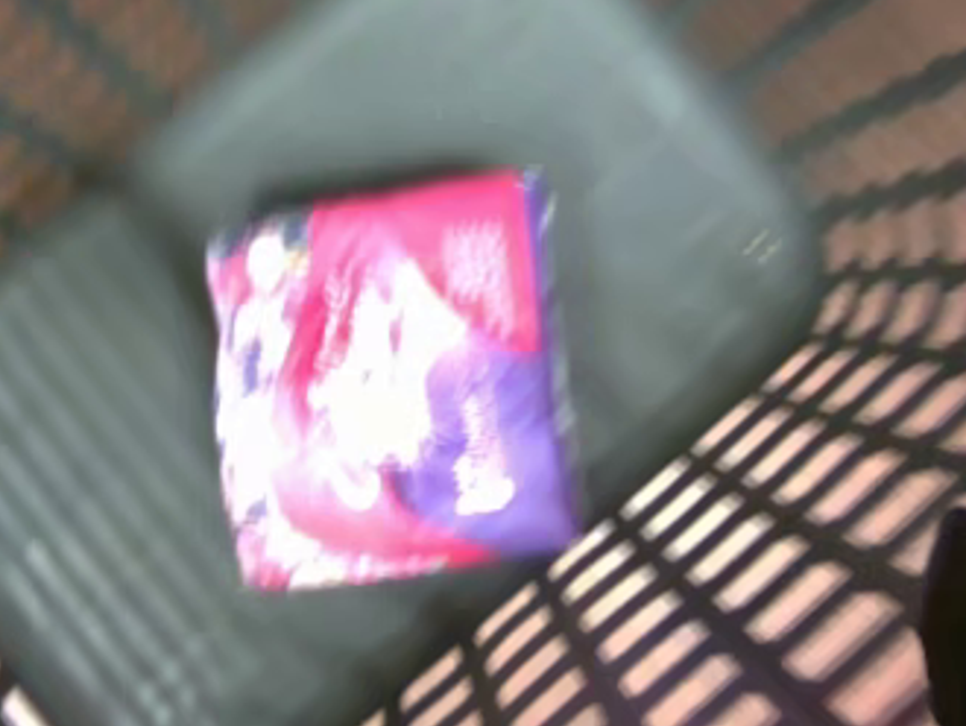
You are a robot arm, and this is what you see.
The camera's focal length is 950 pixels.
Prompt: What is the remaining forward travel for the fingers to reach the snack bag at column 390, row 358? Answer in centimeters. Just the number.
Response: 21.7

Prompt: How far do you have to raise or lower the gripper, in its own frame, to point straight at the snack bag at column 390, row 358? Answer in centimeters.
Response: 12.2 down

